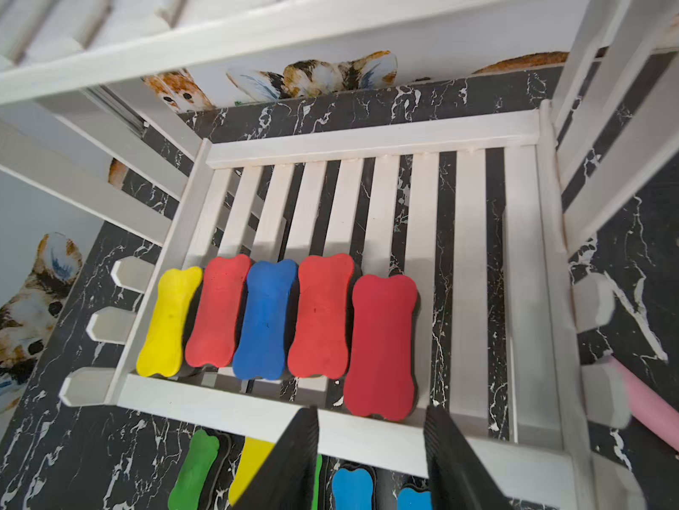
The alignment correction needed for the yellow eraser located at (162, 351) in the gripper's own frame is 0.15 m left and 0.05 m down.
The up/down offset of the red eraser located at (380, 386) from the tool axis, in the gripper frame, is 0.04 m down.
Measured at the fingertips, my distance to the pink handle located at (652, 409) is 0.25 m.
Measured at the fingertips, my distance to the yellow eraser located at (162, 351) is 0.17 m.
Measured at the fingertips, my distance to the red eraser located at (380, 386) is 0.06 m.
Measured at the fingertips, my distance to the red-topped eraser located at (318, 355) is 0.08 m.
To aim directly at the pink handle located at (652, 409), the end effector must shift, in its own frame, down.
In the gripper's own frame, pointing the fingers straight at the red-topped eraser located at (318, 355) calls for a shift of 0.04 m left and 0.03 m down.
